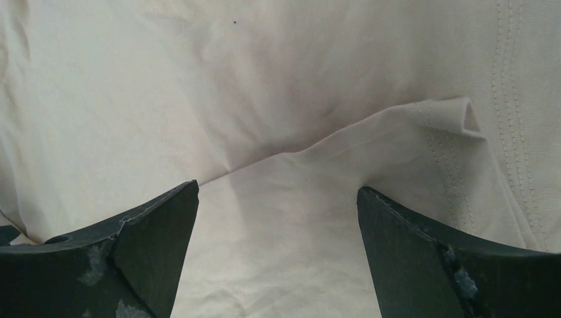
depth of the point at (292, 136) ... 0.166 m
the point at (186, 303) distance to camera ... 0.240 m
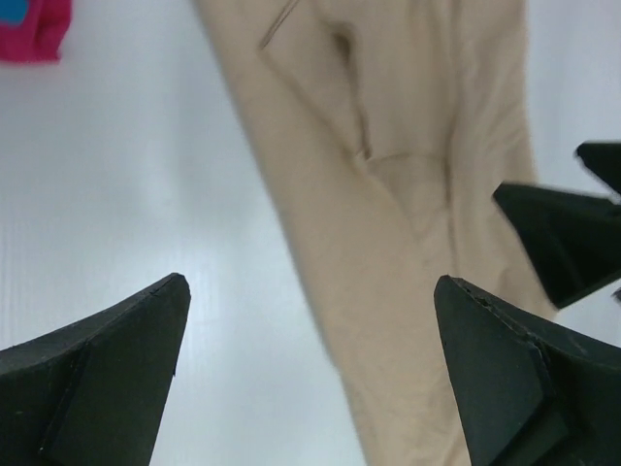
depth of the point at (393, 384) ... 0.394 m
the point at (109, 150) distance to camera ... 0.268 m
